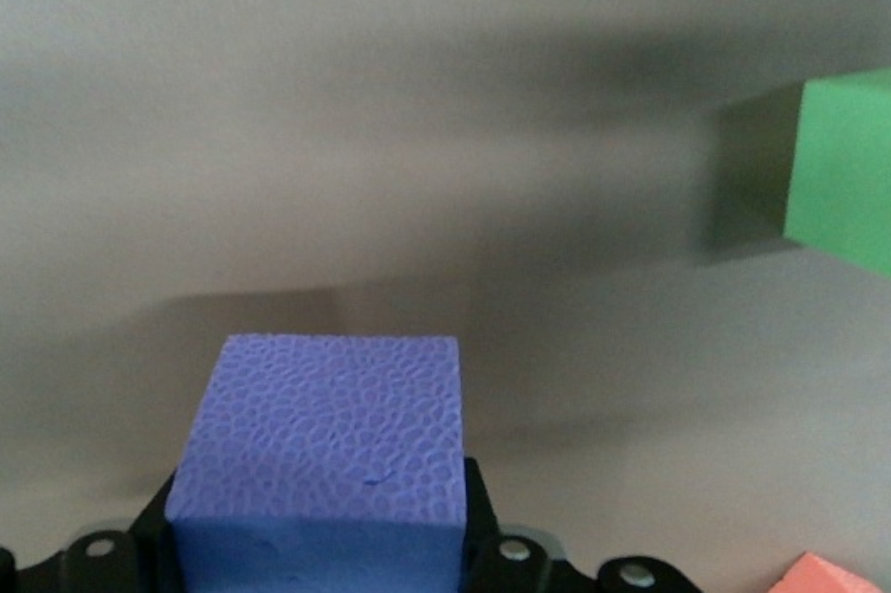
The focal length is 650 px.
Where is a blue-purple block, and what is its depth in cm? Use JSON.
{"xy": [318, 498], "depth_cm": 12.4}
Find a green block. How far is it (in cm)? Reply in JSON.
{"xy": [844, 202], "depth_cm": 22.0}
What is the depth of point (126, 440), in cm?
23.0
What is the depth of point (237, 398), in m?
0.149
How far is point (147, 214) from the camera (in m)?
0.202
